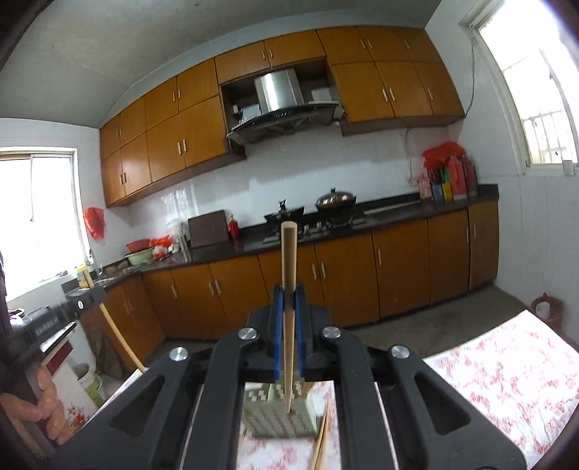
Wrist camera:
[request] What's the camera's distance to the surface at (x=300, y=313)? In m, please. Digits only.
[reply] 0.09
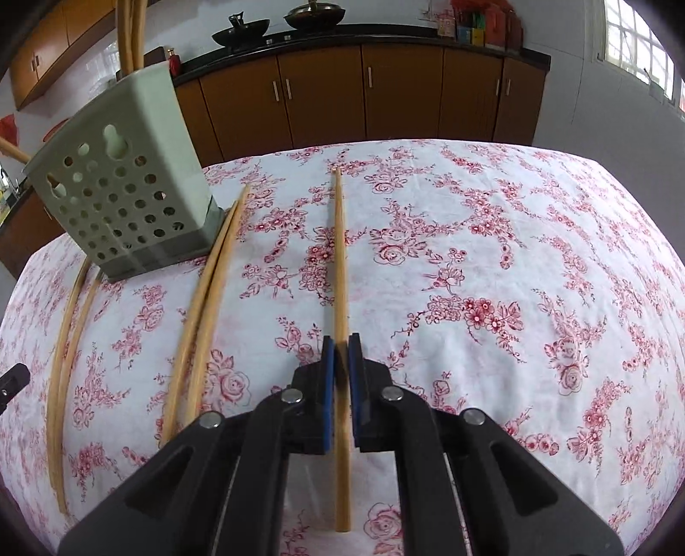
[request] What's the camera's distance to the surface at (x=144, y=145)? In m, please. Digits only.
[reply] 0.10
